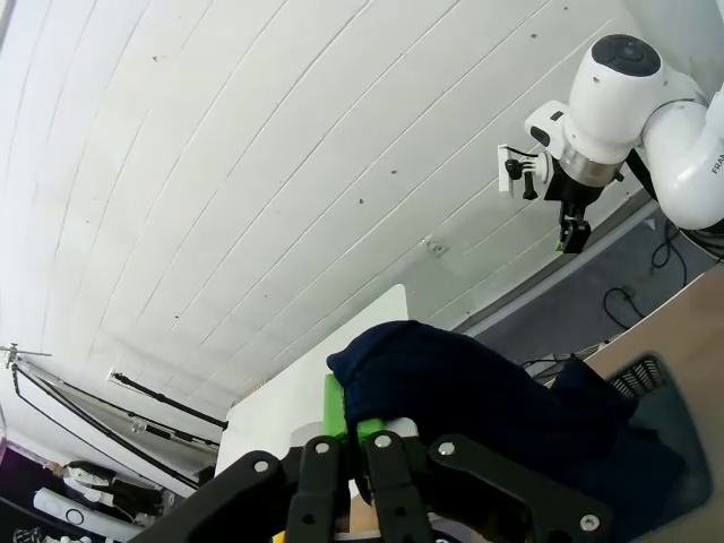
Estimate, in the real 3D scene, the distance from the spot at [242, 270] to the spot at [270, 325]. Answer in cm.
39.0 centimetres
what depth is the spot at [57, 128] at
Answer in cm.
126.8 centimetres
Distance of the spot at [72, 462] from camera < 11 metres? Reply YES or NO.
YES
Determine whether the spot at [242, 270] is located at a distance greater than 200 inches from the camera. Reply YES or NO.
NO
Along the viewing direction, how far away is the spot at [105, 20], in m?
1.008 metres
